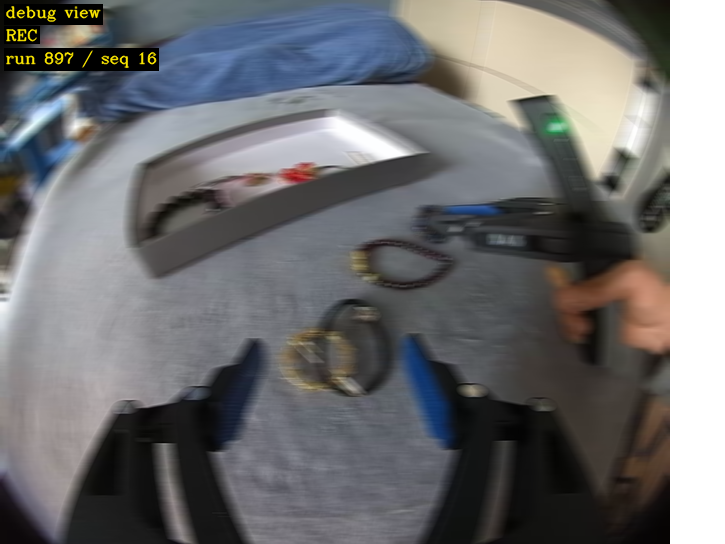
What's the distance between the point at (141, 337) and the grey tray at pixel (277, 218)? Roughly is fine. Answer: My estimate is 5 in.
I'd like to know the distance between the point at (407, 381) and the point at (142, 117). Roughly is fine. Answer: Just about 38 in.
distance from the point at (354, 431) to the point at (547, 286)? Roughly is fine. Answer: It's about 8 in.
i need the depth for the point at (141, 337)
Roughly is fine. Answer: I'd say 5 in.
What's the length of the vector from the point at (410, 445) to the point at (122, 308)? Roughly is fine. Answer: Straight line: 9 in.
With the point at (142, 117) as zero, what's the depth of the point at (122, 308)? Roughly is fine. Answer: -15 in.
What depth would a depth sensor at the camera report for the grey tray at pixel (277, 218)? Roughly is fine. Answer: Looks like 8 in.
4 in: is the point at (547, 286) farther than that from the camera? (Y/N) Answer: Y.
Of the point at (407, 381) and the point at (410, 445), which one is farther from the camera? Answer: It's the point at (407, 381).
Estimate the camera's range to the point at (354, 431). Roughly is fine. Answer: The depth is 5 in.
